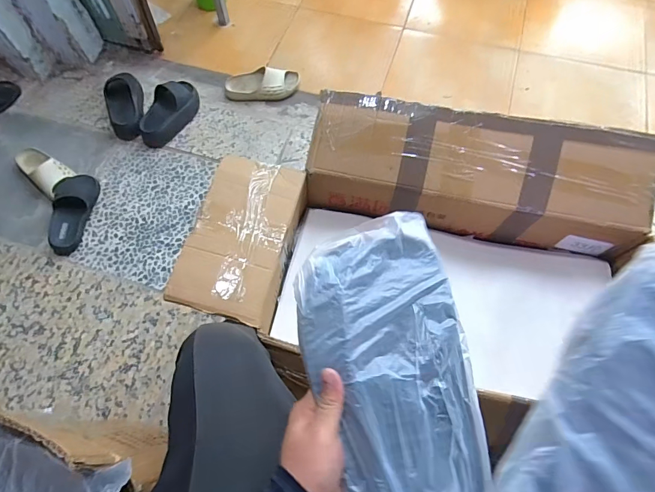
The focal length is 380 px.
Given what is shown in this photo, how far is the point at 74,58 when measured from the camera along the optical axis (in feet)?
4.059

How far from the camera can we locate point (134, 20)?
3.832 ft

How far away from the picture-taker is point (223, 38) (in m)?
1.304

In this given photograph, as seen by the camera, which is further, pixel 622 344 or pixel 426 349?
pixel 426 349

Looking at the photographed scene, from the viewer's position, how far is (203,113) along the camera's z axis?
3.853ft

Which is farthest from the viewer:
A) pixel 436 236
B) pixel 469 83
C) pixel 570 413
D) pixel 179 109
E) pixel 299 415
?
pixel 469 83

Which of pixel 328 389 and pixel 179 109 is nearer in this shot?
pixel 328 389

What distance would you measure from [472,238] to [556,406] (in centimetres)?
49.5

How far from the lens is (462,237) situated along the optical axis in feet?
2.454

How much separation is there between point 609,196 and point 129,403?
3.355 feet

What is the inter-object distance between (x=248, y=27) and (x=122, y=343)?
3.607ft

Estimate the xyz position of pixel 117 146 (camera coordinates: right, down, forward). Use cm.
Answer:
(-63.6, -30.1, 112.6)

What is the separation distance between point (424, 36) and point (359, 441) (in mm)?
1331

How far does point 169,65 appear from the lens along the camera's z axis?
1.263 meters

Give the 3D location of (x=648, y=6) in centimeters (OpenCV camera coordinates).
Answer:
(106.6, -79.2, 131.3)

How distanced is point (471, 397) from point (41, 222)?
114.8cm

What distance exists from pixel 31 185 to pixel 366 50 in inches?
42.96

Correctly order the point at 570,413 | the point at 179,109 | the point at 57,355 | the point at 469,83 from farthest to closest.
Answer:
1. the point at 469,83
2. the point at 179,109
3. the point at 57,355
4. the point at 570,413

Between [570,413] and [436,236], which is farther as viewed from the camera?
[436,236]

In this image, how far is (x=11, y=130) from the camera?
1148 mm

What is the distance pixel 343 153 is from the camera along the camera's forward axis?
679mm

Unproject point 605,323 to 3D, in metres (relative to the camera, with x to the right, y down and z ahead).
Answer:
(0.216, 0.060, 0.299)

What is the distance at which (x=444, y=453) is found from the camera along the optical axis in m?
0.318
